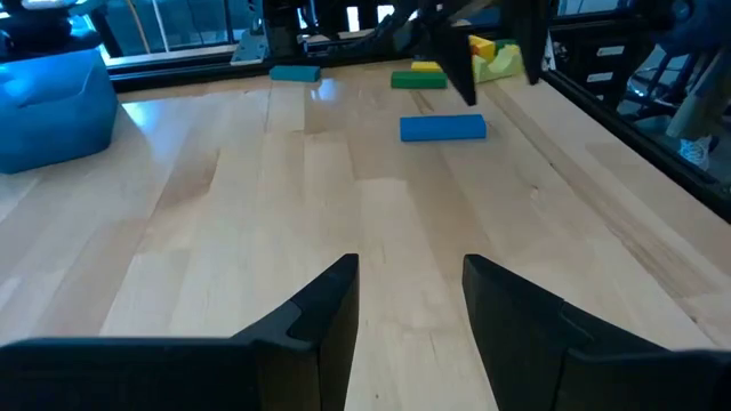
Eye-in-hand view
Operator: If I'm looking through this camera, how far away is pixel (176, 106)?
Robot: ~50.1 cm
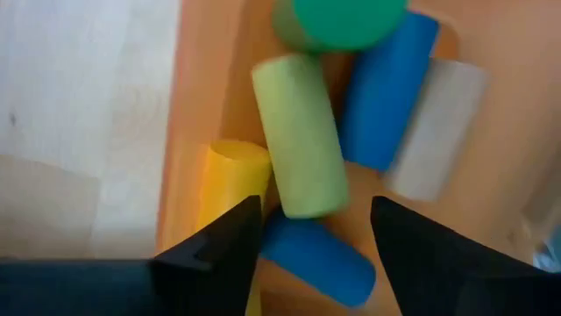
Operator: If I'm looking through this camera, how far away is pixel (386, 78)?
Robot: ~11.1 cm
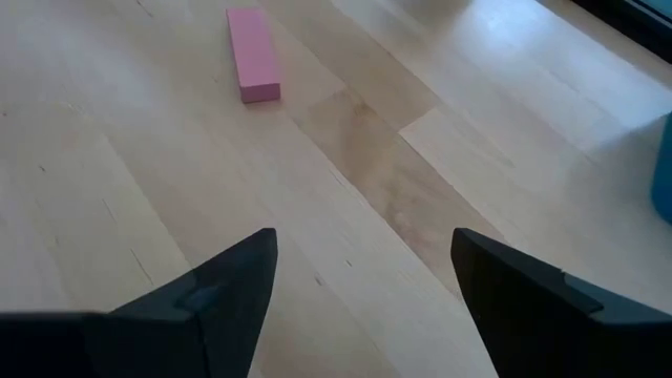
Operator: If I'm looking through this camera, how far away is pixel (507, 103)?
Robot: ~24.0 cm
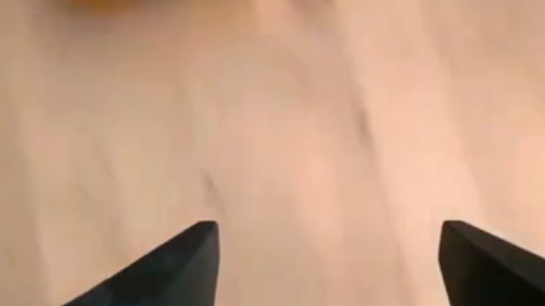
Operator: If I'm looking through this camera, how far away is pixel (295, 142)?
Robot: ~25.8 cm
